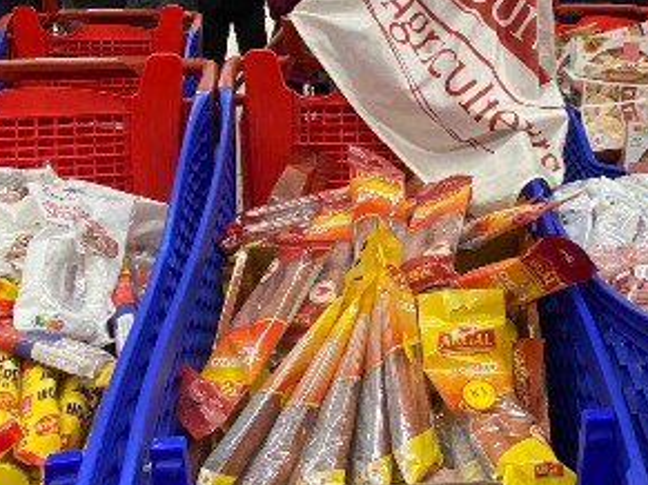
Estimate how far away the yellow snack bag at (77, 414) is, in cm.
136.9
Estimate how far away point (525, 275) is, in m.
1.41
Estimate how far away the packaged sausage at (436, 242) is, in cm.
166.9
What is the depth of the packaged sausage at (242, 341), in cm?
143.6
